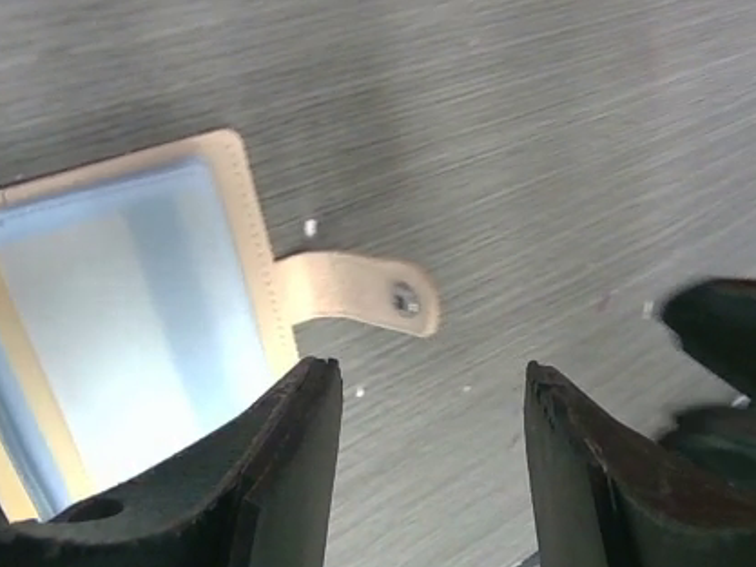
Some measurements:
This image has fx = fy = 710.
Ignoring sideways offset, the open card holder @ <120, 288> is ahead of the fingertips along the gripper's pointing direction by 1.3 inches.
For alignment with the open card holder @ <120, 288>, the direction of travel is left.
